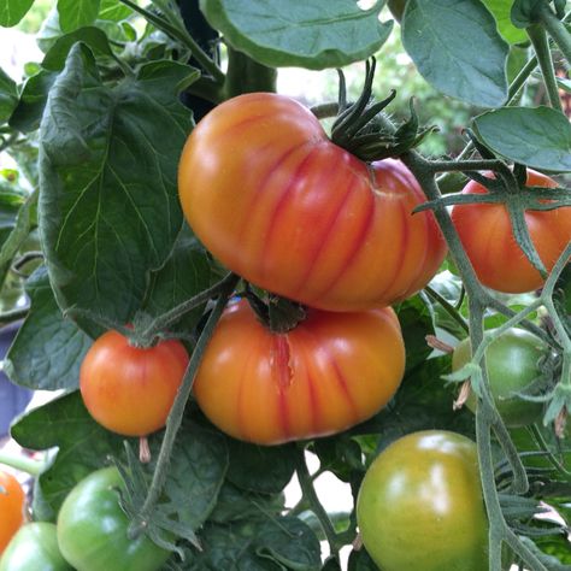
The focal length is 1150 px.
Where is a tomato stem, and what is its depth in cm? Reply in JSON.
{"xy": [180, 410], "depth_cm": 47.0}
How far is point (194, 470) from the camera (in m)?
0.525
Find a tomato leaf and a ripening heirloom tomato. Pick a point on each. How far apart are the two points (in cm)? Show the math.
Tomato leaf: pixel (110, 182), depth ≈ 50.5 cm
Ripening heirloom tomato: pixel (304, 209), depth ≈ 42.8 cm
Offset in the image plane ≈ 8.5 cm
Depth offset = 50.5 − 42.8 = 7.7 cm
Distance = √(offset in the image plane² + depth offset²) = √(8.5² + 7.7²) = 11.5 cm
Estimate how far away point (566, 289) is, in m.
0.479
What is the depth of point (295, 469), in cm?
55.7
